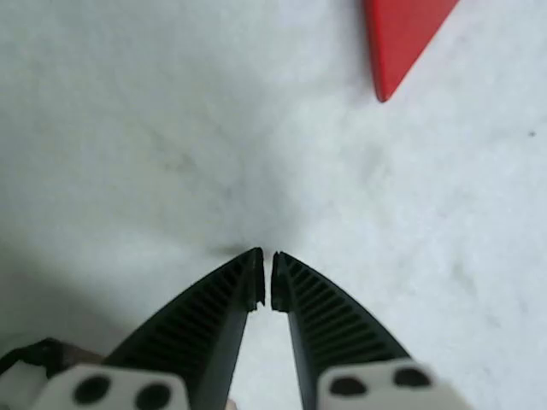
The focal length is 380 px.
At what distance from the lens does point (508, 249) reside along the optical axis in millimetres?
129

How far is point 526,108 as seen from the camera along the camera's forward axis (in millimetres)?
112

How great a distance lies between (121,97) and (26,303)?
7.6cm

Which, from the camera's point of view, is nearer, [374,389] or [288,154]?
[374,389]

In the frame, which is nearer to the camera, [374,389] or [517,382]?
[374,389]

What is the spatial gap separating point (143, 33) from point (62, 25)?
2.0 centimetres

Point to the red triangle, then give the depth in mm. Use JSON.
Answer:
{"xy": [402, 35], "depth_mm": 95}

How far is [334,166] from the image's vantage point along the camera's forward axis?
115mm

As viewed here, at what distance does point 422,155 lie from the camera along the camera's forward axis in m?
0.12

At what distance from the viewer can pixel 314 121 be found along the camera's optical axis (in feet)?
0.36

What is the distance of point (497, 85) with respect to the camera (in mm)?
109

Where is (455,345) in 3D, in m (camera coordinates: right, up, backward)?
(0.063, -0.051, -0.142)

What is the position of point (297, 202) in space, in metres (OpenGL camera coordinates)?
(0.004, 0.001, -0.118)

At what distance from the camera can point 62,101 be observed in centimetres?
10.4

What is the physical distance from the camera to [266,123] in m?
0.11

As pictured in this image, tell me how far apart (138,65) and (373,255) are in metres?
0.09

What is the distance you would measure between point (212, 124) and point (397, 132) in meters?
0.05

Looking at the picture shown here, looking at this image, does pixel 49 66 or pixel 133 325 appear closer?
pixel 49 66
